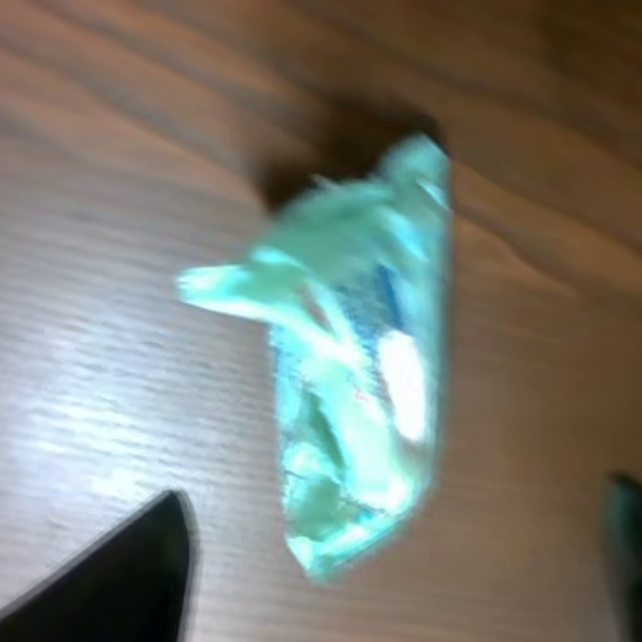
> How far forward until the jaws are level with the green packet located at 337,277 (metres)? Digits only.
0.066
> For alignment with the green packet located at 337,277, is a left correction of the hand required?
Yes
